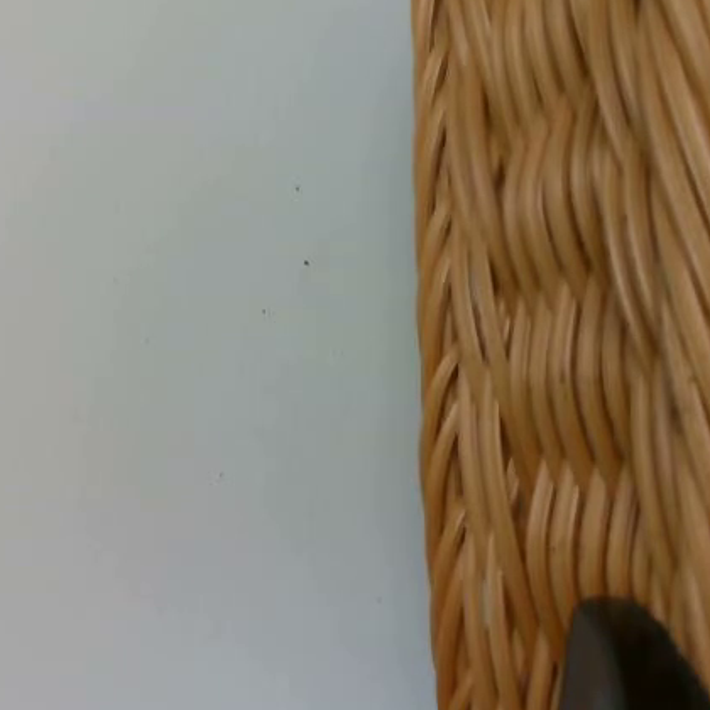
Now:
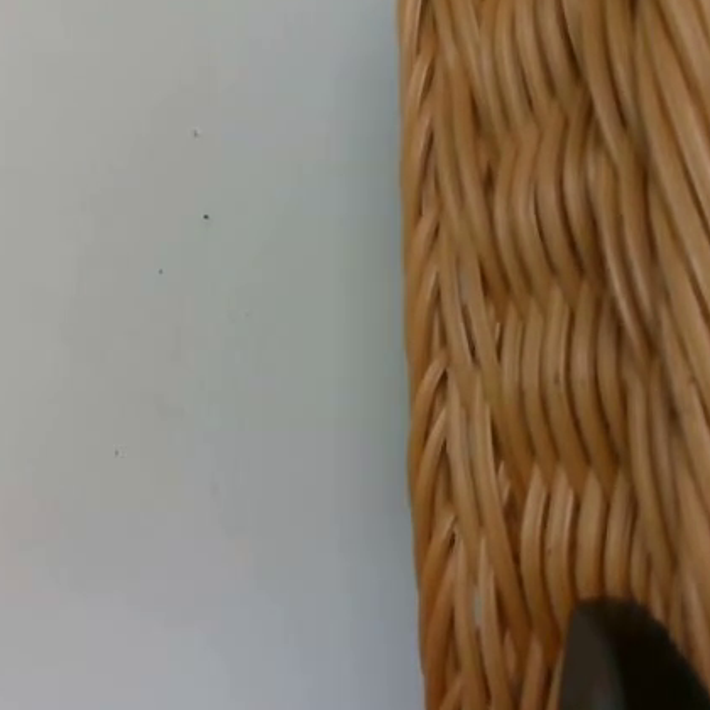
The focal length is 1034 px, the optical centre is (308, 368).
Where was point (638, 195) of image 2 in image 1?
moved
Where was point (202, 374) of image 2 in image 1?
[301, 407]
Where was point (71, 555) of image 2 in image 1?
[181, 568]
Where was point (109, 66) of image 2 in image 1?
[225, 128]
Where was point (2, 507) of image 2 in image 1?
[122, 522]
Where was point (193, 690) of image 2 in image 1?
[289, 702]
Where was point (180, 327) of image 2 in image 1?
[282, 363]
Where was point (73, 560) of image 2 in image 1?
[183, 573]
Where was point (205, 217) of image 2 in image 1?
[307, 263]
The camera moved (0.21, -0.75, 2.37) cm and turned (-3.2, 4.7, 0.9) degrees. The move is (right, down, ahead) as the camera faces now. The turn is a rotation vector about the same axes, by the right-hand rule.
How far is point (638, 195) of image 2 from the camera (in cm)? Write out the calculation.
Match in image 1: it moved, so can't triangulate
Estimated depth ≈ 11.8 cm
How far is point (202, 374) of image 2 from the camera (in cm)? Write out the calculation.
Match in image 1: (301, 407)
Lens distortion: small
Without the rotation = (301, 407) rotated by (3.2, -4.7, -0.9) degrees = (216, 350)
Shift in y = 350 − 374 = -24 px
Pixels from centre = 350 − 368 = -18 px
Depth = (focal length × move down − pixels from centre × move ahead) ÷ shift = (1034 × (-0.75) − (-18) × 2.37) ÷ (-24) = (-775.5 − (-42.66)) ÷ (-24) = -732.84 ÷ (-24) = 30.5 cm
